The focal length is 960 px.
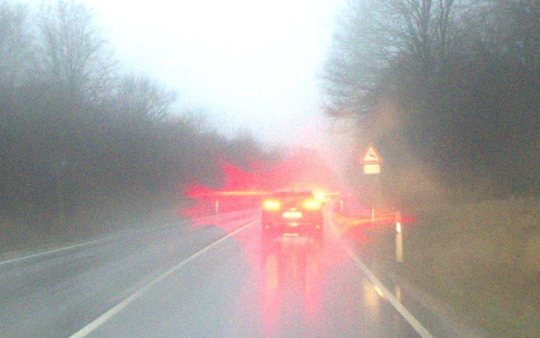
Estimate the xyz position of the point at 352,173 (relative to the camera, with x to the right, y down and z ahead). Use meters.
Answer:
(3.02, 0.15, 35.42)

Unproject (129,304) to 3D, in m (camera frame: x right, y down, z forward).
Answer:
(-1.88, 1.72, 12.92)

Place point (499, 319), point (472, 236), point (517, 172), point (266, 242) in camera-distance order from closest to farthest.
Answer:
1. point (499, 319)
2. point (472, 236)
3. point (266, 242)
4. point (517, 172)

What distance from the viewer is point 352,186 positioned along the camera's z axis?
3543 cm

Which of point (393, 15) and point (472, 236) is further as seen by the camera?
point (393, 15)

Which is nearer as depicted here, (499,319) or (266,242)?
(499,319)

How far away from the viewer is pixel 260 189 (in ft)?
85.6

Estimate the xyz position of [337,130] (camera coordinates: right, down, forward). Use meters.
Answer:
(2.50, -1.36, 35.51)

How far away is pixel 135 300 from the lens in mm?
13259

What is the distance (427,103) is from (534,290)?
76.0 feet

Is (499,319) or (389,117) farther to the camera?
(389,117)

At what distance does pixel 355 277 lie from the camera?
35313 millimetres

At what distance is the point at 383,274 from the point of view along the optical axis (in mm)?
35289

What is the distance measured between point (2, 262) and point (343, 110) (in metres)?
16.9

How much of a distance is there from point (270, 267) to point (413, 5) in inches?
514

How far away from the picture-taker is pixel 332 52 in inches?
1395

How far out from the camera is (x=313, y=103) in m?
35.5

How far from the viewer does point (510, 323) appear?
11.3m

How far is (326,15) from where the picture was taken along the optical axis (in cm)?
3523

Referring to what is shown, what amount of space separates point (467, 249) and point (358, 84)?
16.3 meters

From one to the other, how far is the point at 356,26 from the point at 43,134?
703 inches

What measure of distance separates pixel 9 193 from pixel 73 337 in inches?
496

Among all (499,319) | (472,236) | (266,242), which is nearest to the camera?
(499,319)
